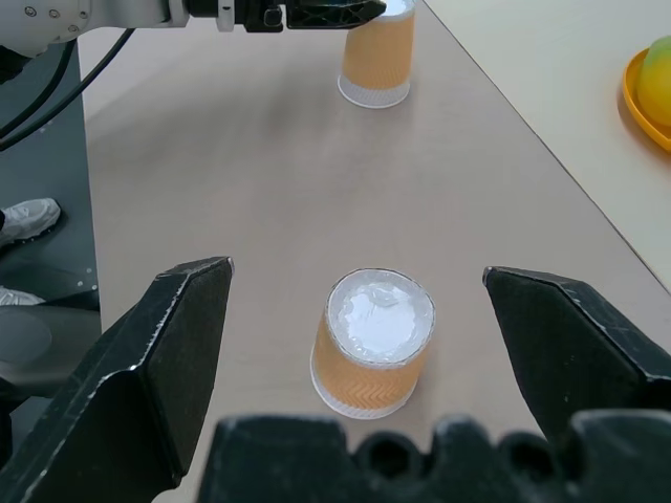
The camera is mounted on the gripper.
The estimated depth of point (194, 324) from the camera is 2.9 inches.
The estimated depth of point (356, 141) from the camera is 14.7 inches.
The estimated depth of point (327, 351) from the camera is 8.1 inches.
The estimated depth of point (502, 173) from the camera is 14.2 inches.
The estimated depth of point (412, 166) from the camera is 14.2 inches.
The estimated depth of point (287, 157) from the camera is 14.1 inches.
